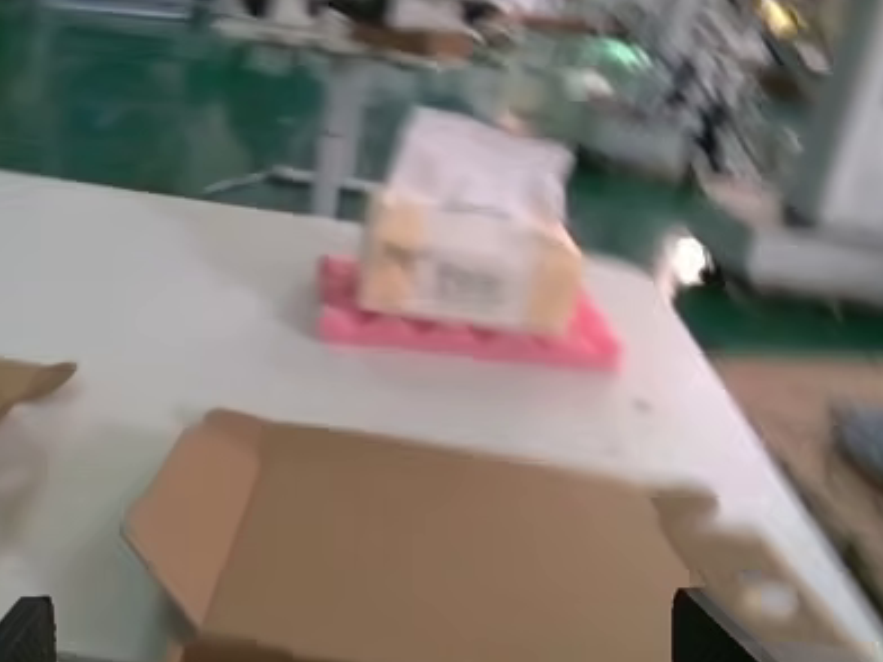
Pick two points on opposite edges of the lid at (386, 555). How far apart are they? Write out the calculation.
Actual size ≈ 30.6 cm
Endpoints: (131, 511), (828, 632)
Size in the image = √((828 - 131)² + (632 - 511)²) = 707 px
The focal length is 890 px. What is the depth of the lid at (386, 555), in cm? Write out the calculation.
Distance from the camera = focal length · actual size / size in the image = 890 · 30.6 / 707 = 38.5 cm
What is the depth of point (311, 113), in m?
4.228
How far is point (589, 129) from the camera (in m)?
3.130
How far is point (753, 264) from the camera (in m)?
2.124
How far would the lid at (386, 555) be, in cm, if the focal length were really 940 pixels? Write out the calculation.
Distance from the camera = focal length · actual size / size in the image = 940 · 30.6 / 707 = 40.7 cm
